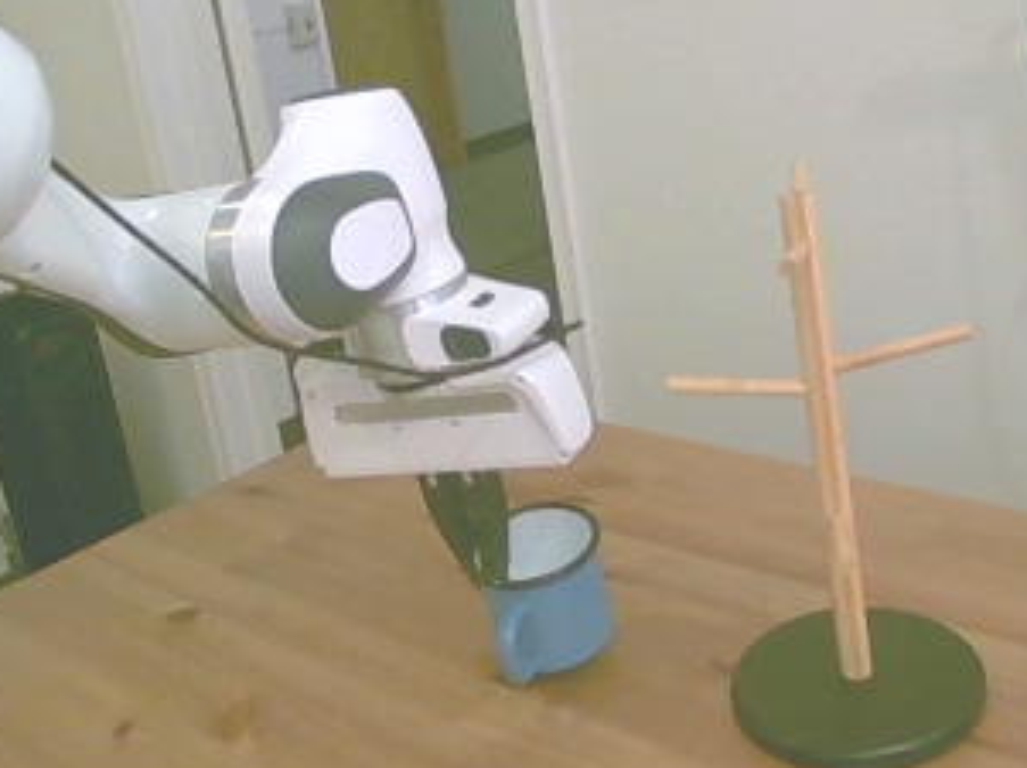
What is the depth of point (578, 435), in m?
0.831
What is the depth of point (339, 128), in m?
0.778
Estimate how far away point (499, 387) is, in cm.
83.4
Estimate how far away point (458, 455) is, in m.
0.860
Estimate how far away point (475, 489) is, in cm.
87.4
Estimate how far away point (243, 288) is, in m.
0.724
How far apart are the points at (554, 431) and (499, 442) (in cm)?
4.2
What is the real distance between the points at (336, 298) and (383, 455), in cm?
19.1
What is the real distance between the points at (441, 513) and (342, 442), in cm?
8.1
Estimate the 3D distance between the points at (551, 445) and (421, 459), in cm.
9.8
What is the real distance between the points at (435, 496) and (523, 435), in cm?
9.6
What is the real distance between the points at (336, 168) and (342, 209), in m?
0.038
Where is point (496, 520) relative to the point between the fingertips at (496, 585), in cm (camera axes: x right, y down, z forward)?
0.2, -4.8, -2.3
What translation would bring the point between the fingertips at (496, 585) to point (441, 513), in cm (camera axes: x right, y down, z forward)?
-3.4, -5.2, -1.8
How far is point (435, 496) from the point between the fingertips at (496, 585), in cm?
7.7
